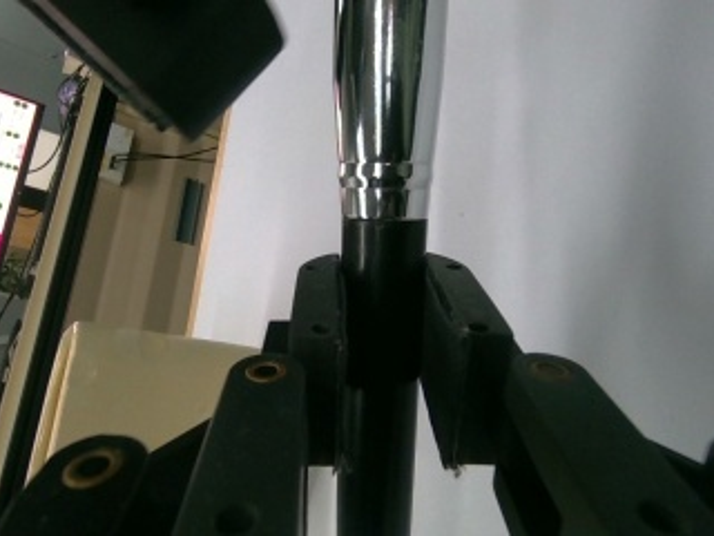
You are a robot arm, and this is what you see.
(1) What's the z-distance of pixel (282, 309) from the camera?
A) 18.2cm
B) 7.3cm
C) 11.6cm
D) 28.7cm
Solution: D)
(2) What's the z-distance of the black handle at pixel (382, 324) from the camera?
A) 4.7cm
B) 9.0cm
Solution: B)
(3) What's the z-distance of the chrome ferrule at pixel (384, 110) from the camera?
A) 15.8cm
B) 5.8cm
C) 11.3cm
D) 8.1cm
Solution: D)
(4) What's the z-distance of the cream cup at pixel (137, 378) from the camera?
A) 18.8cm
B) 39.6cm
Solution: A)
